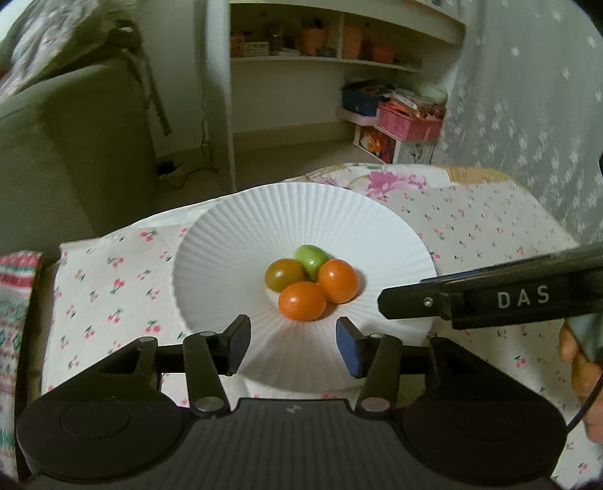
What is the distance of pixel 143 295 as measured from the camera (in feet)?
0.762

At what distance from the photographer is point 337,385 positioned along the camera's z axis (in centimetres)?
14.9

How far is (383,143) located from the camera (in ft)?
3.747

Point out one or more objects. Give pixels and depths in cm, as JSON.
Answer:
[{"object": "pink basket", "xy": [409, 121], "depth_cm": 94.8}, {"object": "white ribbed plate", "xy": [234, 241], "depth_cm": 24.9}]

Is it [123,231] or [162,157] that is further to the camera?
[162,157]

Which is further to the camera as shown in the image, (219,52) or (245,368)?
(219,52)

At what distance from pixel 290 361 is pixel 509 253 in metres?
0.334

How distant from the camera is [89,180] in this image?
248 millimetres

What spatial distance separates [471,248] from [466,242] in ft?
0.038

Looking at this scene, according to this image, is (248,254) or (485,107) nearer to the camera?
(248,254)

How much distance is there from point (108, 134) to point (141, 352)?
38.0 cm

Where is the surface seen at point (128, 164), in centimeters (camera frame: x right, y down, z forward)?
(-29.9, -17.0, 42.8)

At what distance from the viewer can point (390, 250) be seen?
0.806 feet

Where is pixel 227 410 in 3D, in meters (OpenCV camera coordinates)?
(-0.016, 0.037, 0.060)

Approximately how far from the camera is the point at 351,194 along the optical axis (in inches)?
11.08

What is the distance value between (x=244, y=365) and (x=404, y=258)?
0.162 meters

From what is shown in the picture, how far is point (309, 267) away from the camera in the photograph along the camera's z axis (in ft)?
0.764

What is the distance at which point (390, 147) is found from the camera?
3.660 feet
